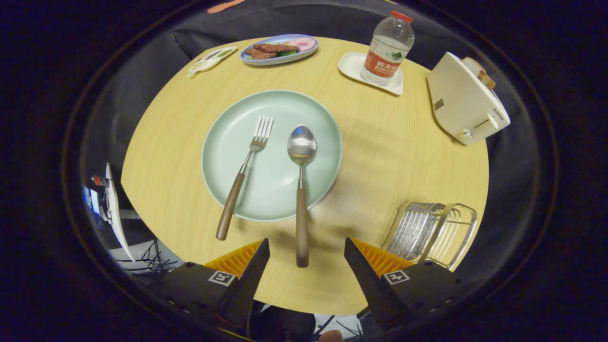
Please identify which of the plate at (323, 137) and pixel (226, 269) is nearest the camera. Pixel (226, 269)
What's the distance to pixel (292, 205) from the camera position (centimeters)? 18.5 centimetres
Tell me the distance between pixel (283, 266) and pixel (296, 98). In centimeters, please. 28.6 centimetres
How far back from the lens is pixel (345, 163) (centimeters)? 20.6 centimetres
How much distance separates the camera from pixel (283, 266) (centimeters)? 18.0 centimetres
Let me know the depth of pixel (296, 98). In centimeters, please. 20.4 centimetres
